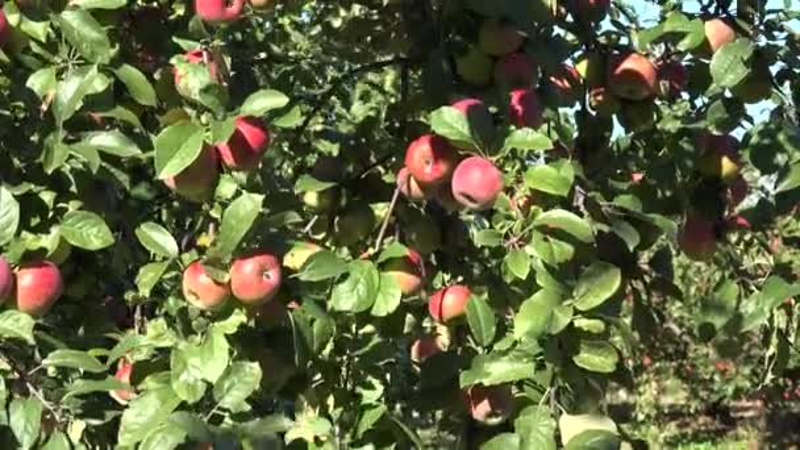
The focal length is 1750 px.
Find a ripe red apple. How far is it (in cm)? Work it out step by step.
Pixel: (37, 287)
Opposite edges: (28, 313), (48, 261)
Apparent span = √((48 - 28)² + (313 - 261)²) = 56 px
True span ≈ 7.2 cm
Distance = focal length × true span / apparent span = 1750 × 7.2 / 56 = 225.0 cm
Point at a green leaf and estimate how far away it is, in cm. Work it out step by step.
Pixel: (237, 223)
Opposite edges: (216, 255), (255, 194)
Apparent span = √((255 - 216)² + (255 - 194)²) = 72 px
True span ≈ 9.0 cm
Distance = focal length × true span / apparent span = 1750 × 9.0 / 72 = 218.8 cm
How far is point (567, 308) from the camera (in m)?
2.260
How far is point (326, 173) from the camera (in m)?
2.729
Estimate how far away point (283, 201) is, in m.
2.382
